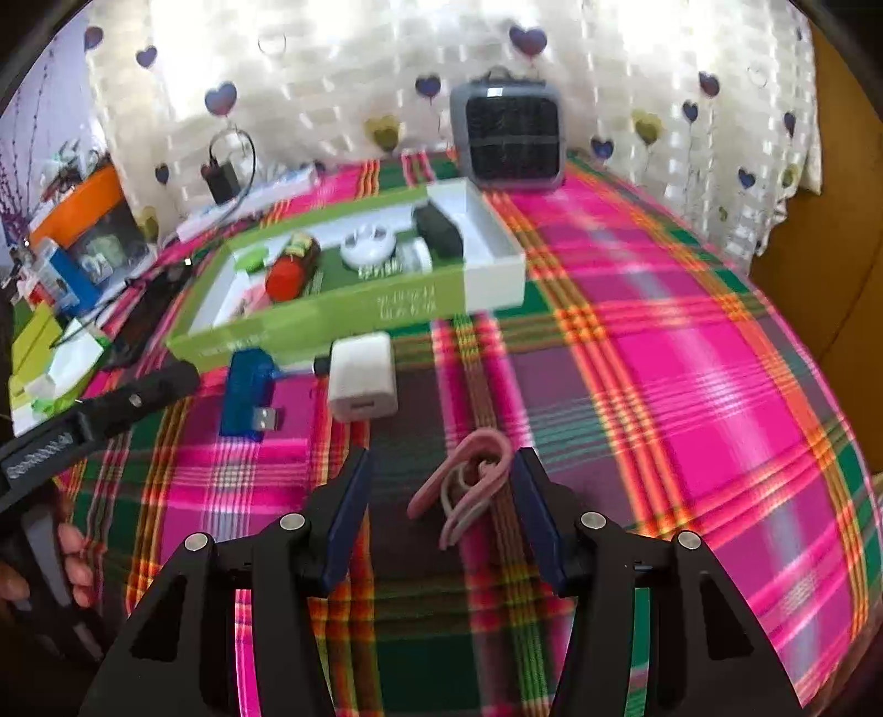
Operator: Which is it in the photo: is the box at x=298, y=330 to the left or to the right of the pink clip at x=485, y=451?
Robot: Left.
Operator: In this photo, with respect to the white charger, does the plaid cloth at x=660, y=389 appear left or right?
Robot: Right.
Operator: Relative to the photo, should the box at x=298, y=330 be pushed down or up so it arrives at the pink clip?
Robot: Down.
Operator: Is a finger opening of 3 in too small for the white charger? Return a boolean.
Robot: False
